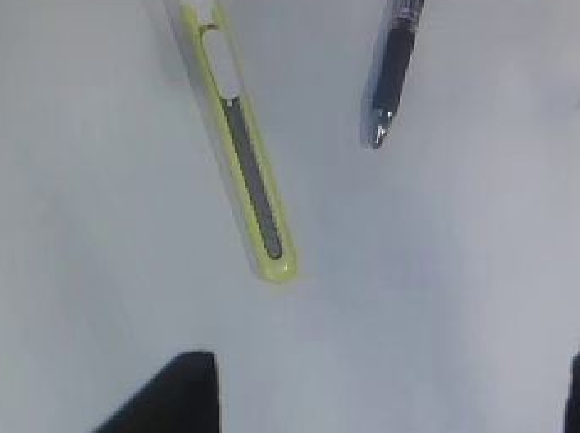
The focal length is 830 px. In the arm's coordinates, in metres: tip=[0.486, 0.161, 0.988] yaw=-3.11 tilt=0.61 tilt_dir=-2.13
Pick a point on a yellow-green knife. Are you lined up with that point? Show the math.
Yellow-green knife: pixel (236, 145)
Spot straight below the gripper: (183, 339)
Gap right in the image ≈ 0.016 m
Gap up in the image ≈ 0.077 m
Image right, in the arm's axes = (cos(yaw), sin(yaw)) = (cos(-3.11), sin(-3.11)) = (-1.000, -0.032)
Image up, in the arm's axes = (-sin(yaw), cos(yaw)) = (0.032, -1.000)
Move = gap right · image right + gap up · image up = 0.016 · (-1.000, -0.032) + 0.077 · (0.032, -1.000) = (-0.014, -0.078) m
New position = tip + move = (0.486, 0.161) + (-0.014, -0.078) = (0.472, 0.083) m
Length of the move = √((-0.014)² + (-0.078)²) = 0.079 m
Lined up (within 0.02 m)? 0.079 ≥ 0.02, so no
